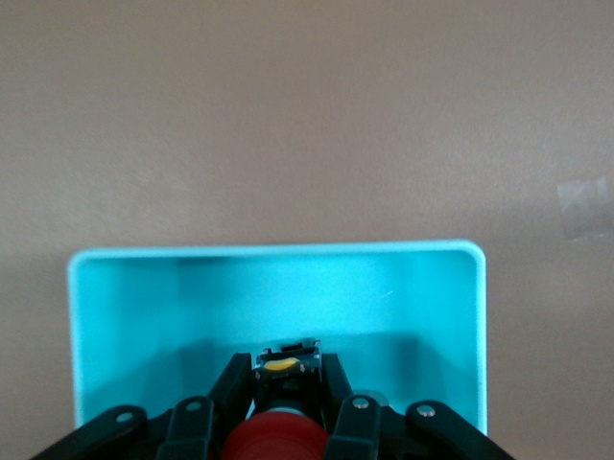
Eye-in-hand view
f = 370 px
Q1. cyan tray visible?
A1. yep

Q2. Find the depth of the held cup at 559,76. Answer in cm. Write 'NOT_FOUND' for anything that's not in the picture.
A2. NOT_FOUND

Q3. Depth of the surface at 368,168 from the viewer (cm)?
A3. approx. 19.0 centimetres

Q4. Need depth of the red button from the camera. Answer in cm. Write 'NOT_FOUND' for anything that's not in the picture.
A4. approx. 11.2 centimetres

